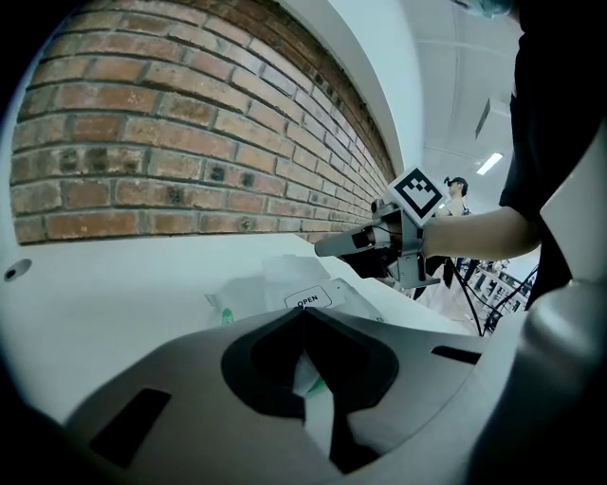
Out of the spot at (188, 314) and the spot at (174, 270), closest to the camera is the spot at (188, 314).
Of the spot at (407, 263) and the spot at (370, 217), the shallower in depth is the spot at (407, 263).
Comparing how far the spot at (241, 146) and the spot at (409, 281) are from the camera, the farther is the spot at (241, 146).
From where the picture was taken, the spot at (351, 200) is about 32.3 in away.
